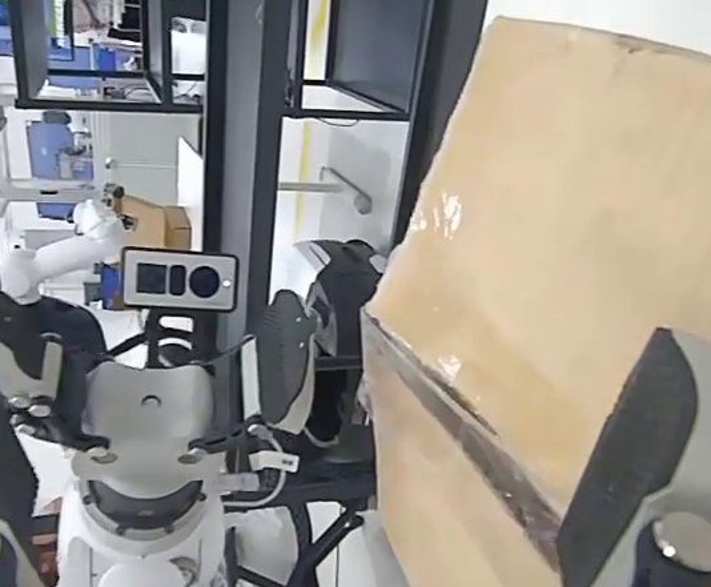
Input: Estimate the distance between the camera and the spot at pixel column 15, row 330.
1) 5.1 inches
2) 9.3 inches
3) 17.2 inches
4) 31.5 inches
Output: 2)
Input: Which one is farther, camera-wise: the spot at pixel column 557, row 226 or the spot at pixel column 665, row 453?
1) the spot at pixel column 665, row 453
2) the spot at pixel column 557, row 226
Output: 2)
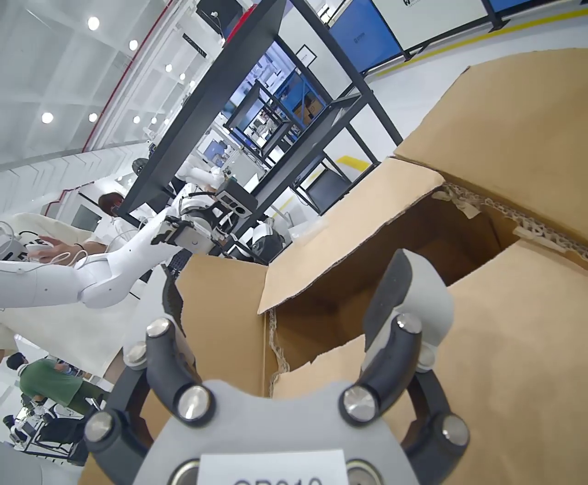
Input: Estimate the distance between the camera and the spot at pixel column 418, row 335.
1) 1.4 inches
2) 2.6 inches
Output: 2)
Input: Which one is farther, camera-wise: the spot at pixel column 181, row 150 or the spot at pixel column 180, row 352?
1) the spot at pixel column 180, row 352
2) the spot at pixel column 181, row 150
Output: 2)
